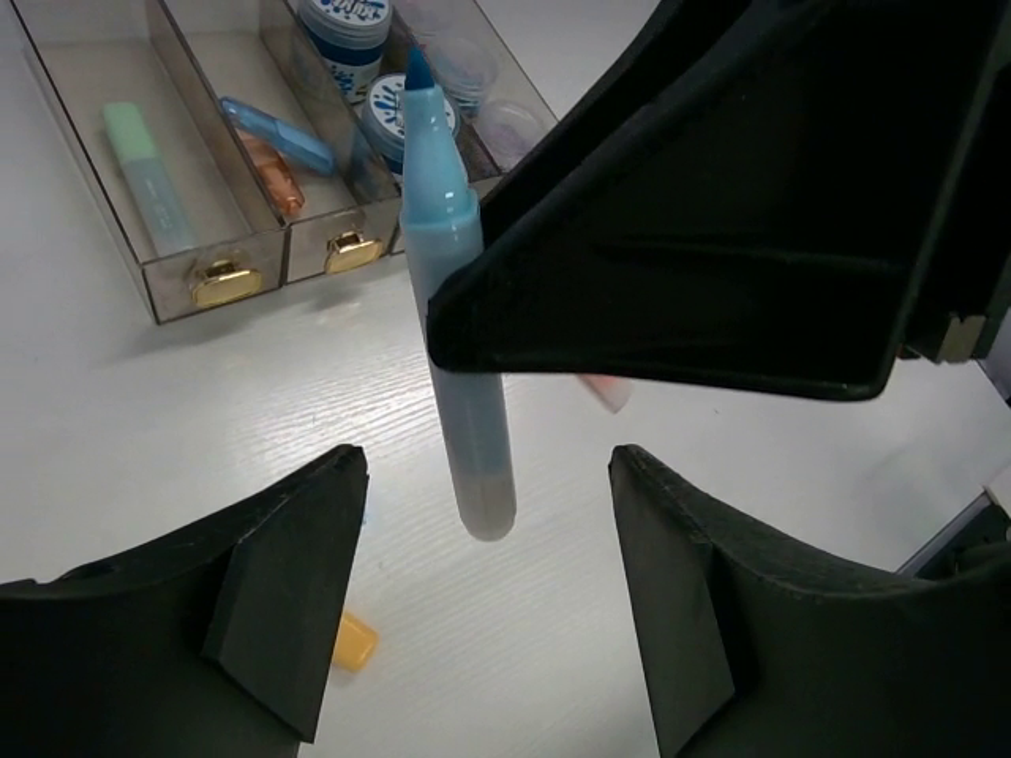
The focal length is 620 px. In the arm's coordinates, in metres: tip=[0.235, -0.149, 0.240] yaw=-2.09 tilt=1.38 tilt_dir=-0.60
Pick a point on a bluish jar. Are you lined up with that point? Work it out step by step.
Bluish jar: pixel (349, 30)
Going straight down, the gripper lands at: (485, 455)
Gap right in the picture: about -0.051 m
Gap up in the picture: about 0.360 m
Picture right, in the arm's axes = (cos(yaw), sin(yaw)) = (cos(-2.09), sin(-2.09)) = (-0.496, -0.868)
Picture up, in the arm's axes = (-sin(yaw), cos(yaw)) = (0.868, -0.496)
Move = gap right * picture right + gap up * picture up = -0.051 * (-0.496, -0.868) + 0.360 * (0.868, -0.496) = (0.338, -0.134) m
Goal = tip + move = (0.235, -0.149) + (0.338, -0.134) = (0.573, -0.283) m
Length of the move = sqrt(0.338^2 + (-0.134)^2) = 0.364 m
Lined up (within 0.02 m)? 0.364 >= 0.02, so no
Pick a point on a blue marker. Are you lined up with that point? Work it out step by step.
Blue marker: pixel (286, 138)
Going straight down, the gripper lands at: (485, 455)
Gap right in the picture: about -0.079 m
Gap up in the picture: about 0.282 m
Picture right, in the arm's axes = (cos(yaw), sin(yaw)) = (cos(-2.09), sin(-2.09)) = (-0.496, -0.868)
Picture up, in the arm's axes = (-sin(yaw), cos(yaw)) = (0.868, -0.496)
Move = gap right * picture right + gap up * picture up = -0.079 * (-0.496, -0.868) + 0.282 * (0.868, -0.496) = (0.284, -0.071) m
Goal = tip + move = (0.235, -0.149) + (0.284, -0.071) = (0.519, -0.220) m
Length of the move = sqrt(0.284^2 + (-0.071)^2) = 0.293 m
Lined up (within 0.02 m)? 0.293 >= 0.02, so no
